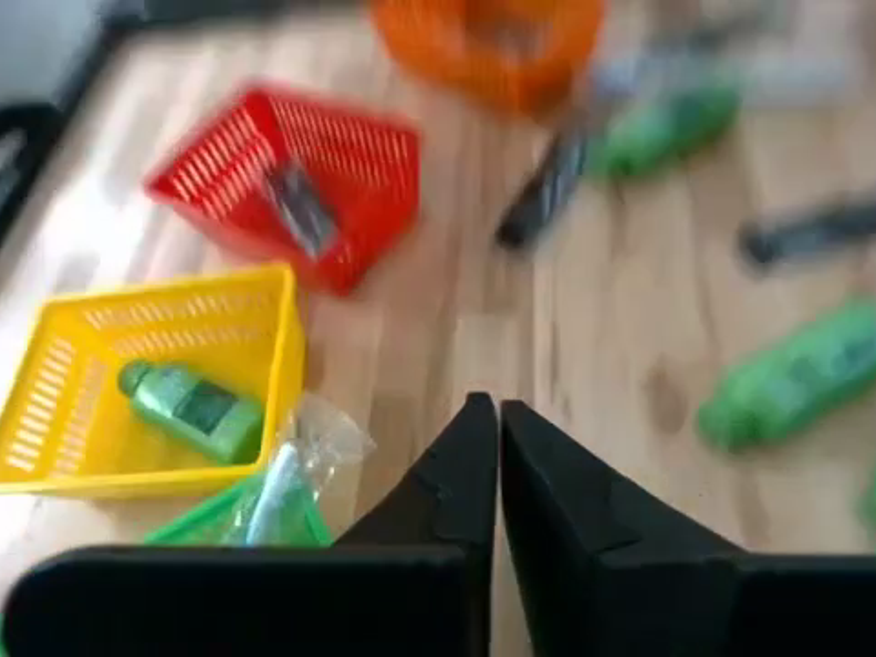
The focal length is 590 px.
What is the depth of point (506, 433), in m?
0.090
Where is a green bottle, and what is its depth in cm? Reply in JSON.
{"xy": [207, 417], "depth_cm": 33.4}
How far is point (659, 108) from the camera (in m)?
0.428
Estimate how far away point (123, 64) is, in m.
0.707
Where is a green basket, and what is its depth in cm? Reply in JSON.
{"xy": [199, 528], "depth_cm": 26.4}
